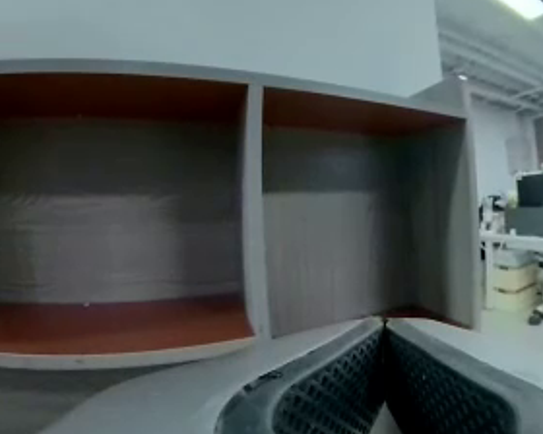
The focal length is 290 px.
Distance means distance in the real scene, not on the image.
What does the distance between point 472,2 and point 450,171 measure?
260.1 centimetres

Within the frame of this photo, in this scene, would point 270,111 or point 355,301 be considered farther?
point 355,301

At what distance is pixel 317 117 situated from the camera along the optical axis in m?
0.32

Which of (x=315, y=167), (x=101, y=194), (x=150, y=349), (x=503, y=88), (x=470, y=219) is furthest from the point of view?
(x=503, y=88)

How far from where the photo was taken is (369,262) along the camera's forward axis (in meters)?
0.40

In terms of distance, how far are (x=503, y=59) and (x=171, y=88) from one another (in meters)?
3.67

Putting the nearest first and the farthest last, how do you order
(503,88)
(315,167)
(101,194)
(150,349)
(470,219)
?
1. (150,349)
2. (470,219)
3. (101,194)
4. (315,167)
5. (503,88)

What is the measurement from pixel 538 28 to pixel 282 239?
2.96 m

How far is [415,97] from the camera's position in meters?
0.37

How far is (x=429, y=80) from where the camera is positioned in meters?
0.41

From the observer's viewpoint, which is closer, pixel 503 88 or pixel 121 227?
pixel 121 227

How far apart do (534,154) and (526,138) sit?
0.34 m

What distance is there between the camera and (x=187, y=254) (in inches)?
13.80

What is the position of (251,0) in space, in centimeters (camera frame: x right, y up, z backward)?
(-4.6, 28.7, -34.6)

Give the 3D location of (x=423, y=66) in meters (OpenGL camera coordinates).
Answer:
(0.248, 0.260, -0.411)

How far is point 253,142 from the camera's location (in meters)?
0.23

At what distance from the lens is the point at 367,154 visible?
15.51 inches

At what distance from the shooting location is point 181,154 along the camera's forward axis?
0.34 m

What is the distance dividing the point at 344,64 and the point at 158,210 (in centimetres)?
31.1

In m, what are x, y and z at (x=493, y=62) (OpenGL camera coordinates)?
(2.412, 1.755, -2.359)

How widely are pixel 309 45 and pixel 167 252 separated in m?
0.32

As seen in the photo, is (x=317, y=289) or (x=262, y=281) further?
(x=317, y=289)

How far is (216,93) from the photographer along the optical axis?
0.25m
